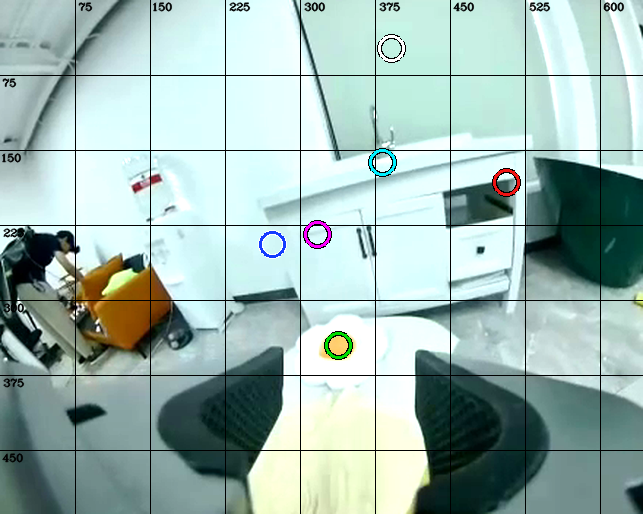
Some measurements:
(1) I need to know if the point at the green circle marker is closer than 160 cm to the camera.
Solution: yep
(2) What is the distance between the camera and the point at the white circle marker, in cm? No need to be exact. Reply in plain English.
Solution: 87 cm.
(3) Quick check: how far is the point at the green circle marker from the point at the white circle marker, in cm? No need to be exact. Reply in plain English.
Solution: Best guess: 147 cm.
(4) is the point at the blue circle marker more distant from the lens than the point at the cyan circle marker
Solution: yep
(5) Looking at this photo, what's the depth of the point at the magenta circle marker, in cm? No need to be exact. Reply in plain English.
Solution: 81 cm.
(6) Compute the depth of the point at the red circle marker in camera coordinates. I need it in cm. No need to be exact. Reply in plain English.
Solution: It's 64 cm away.
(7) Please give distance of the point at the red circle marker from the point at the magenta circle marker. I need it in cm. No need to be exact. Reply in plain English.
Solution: Around 75 cm, point to point.
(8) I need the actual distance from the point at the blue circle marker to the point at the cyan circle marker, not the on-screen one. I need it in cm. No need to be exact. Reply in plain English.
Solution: roughly 96 cm
